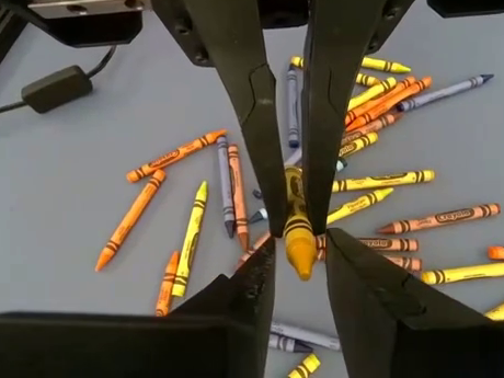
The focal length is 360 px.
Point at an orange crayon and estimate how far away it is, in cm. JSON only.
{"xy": [173, 157], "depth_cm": 30.3}
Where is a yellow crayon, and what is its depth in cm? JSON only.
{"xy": [203, 193], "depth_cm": 28.6}
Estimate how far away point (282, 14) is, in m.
0.123
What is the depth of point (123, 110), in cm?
33.9
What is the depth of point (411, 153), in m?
0.291
